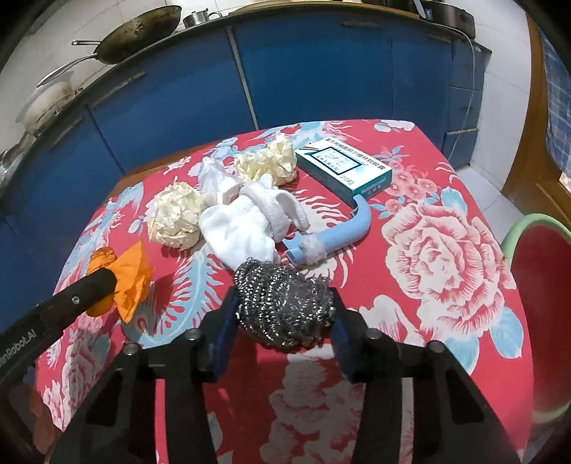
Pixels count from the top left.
Q1. how far the spot at pixel 226,143 from the spot at pixel 168,103
Give it in meters. Number only.
A1. 0.258

Q2. how far the spot at pixel 352,234 from the spot at pixel 339,312
Give it in meters. Number only.
A2. 0.062

Q3. how far the spot at pixel 294,60 from the spot at pixel 397,340
Give it in meters. Number only.
A3. 0.588

Q4. Tell me the distance from the camera to the spot at pixel 397,340. Give it in meters. Number only.
A4. 0.103

Q5. Find the distance between the spot at pixel 226,143 and the camera. Give it in meters. Number only.
A5. 0.316

Q6. What's the range from the camera to the spot at pixel 339,312 (meters)? Number only.
A6. 0.096

